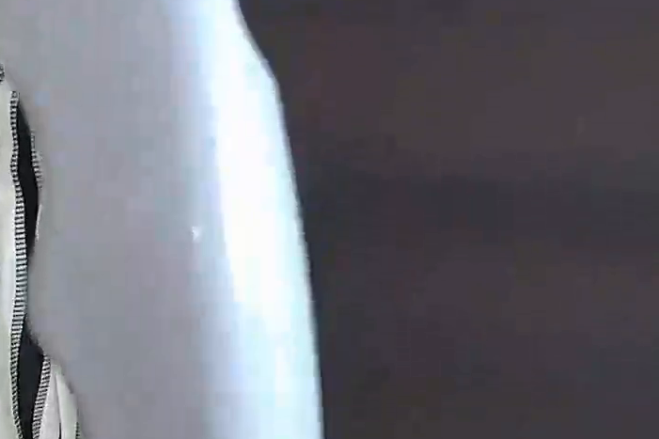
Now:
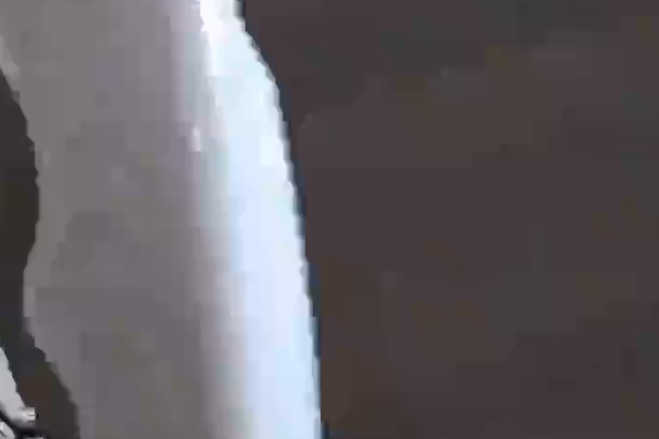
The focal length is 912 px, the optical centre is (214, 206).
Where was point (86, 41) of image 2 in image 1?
moved
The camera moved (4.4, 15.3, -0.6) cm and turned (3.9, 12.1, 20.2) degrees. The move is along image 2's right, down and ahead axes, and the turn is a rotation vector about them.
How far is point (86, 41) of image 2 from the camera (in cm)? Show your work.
In image 1: it moved, so can't triangulate
Estimated depth ≈ 7.8 cm
